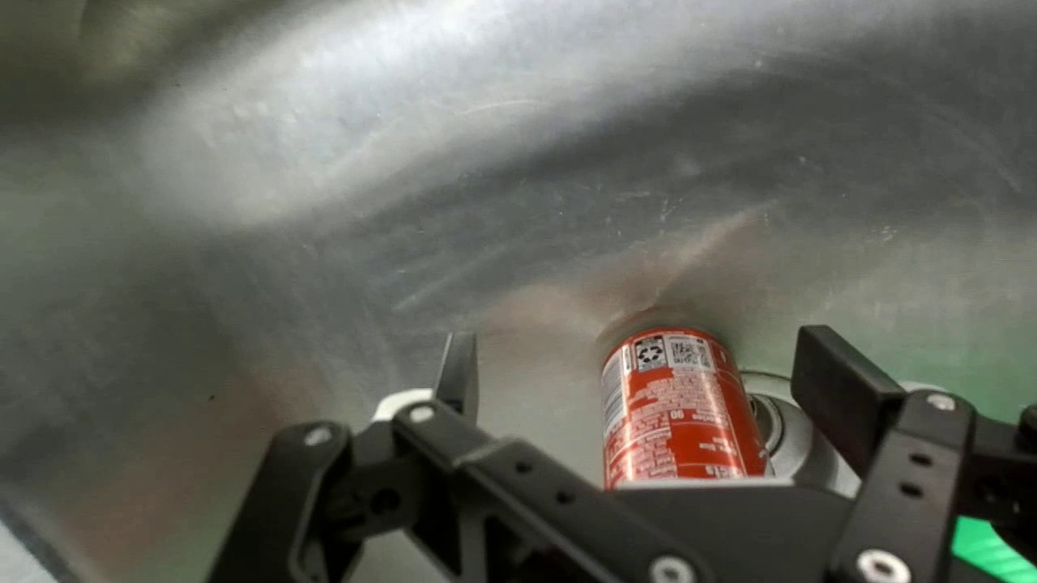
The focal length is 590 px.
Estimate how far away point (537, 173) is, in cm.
21.6
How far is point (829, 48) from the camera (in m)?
0.187
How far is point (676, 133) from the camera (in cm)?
20.4
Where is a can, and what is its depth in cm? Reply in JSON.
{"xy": [682, 434], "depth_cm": 18.4}
